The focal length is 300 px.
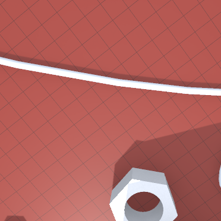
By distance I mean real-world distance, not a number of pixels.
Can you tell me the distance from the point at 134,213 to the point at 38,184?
0.058 m

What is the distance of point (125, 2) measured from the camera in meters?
0.159

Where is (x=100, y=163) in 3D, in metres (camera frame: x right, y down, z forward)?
(-0.006, 0.031, 0.176)

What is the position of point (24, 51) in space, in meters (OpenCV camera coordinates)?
(-0.046, -0.032, 0.168)

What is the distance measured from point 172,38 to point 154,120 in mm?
46

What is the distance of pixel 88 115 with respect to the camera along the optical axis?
6.74 inches

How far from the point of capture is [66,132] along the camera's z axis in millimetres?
174

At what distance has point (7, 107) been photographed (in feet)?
0.572

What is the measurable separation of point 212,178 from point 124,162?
0.172ft

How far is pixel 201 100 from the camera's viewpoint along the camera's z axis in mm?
164

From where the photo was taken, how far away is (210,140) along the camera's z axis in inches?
6.61

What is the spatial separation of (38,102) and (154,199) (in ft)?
0.284

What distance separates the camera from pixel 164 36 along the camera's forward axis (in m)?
0.160

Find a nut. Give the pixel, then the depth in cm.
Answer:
(139,219), 17.0 cm

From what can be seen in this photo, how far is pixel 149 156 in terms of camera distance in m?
0.172
